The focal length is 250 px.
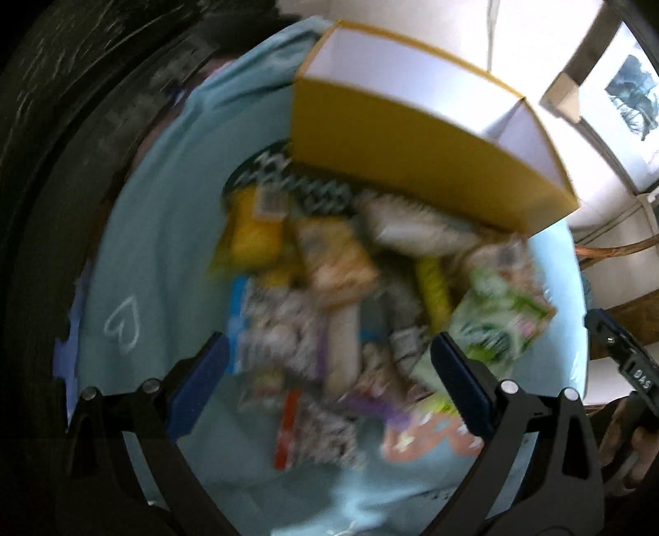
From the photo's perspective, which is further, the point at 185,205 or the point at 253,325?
the point at 185,205

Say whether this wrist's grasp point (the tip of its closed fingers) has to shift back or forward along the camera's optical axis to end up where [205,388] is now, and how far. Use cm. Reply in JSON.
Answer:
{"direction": "back", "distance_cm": 5.1}

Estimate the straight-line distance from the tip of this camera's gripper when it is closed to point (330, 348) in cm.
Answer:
6.5

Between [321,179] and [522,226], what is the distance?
0.838 feet

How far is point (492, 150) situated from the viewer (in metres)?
0.167

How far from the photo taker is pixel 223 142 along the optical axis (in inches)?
10.55

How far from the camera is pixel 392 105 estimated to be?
0.159 meters

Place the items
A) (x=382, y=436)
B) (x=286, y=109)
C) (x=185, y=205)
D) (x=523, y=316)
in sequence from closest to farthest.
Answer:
(x=523, y=316) < (x=382, y=436) < (x=185, y=205) < (x=286, y=109)

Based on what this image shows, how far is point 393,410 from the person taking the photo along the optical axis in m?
0.172

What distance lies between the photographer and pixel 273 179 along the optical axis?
25.7 centimetres

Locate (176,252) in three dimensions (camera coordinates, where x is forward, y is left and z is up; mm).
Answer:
(215, 147, 11)

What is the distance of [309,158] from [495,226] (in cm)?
23.7

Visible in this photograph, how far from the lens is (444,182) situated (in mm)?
223

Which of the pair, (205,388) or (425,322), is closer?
(205,388)

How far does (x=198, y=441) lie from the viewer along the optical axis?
157 mm

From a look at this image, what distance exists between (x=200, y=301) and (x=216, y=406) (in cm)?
9.3

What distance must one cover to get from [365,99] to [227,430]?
0.285m

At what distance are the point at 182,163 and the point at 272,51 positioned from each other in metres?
0.205

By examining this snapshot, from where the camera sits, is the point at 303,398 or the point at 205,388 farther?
the point at 303,398

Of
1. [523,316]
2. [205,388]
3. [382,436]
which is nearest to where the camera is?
[205,388]

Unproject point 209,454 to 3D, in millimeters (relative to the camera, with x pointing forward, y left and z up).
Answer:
(154, 102, -163)

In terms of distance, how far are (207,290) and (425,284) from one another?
0.194 metres

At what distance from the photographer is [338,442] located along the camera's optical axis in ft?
0.496

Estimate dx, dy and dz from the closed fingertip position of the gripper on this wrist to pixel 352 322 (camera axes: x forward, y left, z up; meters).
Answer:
(0.066, -0.019, -0.012)

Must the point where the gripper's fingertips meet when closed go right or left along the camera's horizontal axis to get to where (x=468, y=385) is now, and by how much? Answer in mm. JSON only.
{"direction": "right", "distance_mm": 49}

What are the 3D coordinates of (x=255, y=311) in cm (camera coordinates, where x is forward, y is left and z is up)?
(17.5, 5.3, -3.4)

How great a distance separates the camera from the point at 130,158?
19.0 cm
